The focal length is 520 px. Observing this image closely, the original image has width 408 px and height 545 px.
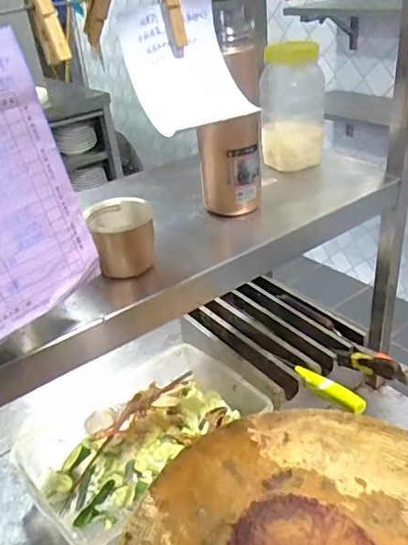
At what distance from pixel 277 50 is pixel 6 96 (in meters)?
0.40

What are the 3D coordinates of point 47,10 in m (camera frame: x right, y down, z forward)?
(-0.096, -0.161, 0.324)

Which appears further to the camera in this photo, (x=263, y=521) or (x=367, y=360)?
(x=367, y=360)

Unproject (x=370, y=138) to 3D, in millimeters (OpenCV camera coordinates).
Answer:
(661, -532, 2049)

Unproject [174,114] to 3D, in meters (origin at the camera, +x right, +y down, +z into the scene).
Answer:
(-0.020, -0.112, 0.368)

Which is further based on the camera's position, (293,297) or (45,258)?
(293,297)

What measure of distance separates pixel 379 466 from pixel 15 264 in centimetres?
43.6

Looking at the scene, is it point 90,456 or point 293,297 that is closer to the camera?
point 90,456

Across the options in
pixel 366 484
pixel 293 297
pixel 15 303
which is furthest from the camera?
pixel 293 297

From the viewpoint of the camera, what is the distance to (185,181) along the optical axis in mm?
737

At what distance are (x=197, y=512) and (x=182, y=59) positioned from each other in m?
0.43

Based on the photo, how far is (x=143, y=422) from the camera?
768 millimetres

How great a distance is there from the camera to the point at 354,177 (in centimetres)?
67.5

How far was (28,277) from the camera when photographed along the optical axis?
1.249 ft

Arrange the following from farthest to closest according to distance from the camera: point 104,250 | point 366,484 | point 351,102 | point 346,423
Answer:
point 351,102 → point 346,423 → point 366,484 → point 104,250

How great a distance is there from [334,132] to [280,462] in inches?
70.31

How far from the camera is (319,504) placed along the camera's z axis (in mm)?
531

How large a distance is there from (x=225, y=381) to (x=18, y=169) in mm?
526

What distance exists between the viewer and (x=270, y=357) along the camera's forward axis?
77.9 centimetres

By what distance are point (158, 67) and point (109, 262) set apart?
0.621 feet

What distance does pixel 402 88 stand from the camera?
159.7 cm

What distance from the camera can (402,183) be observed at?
0.66 meters

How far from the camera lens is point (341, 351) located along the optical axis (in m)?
0.77
